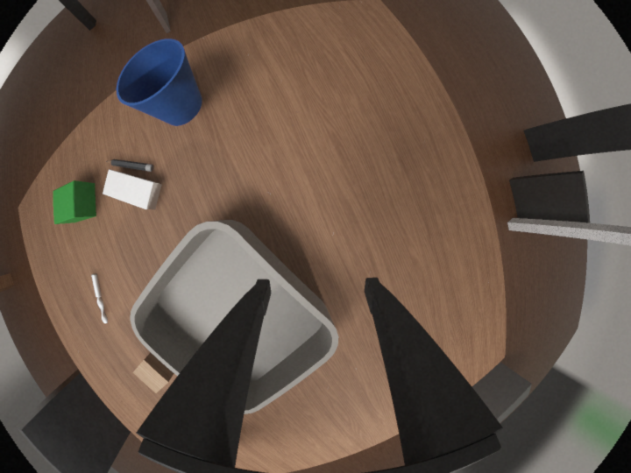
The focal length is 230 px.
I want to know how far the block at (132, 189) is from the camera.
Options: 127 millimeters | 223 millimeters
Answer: 223 millimeters
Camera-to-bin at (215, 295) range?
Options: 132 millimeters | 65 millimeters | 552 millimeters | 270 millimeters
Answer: 270 millimeters
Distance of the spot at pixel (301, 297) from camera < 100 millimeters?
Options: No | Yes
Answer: No
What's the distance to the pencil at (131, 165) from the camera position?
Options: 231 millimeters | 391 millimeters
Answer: 231 millimeters
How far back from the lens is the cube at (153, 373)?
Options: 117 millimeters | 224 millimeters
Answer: 224 millimeters
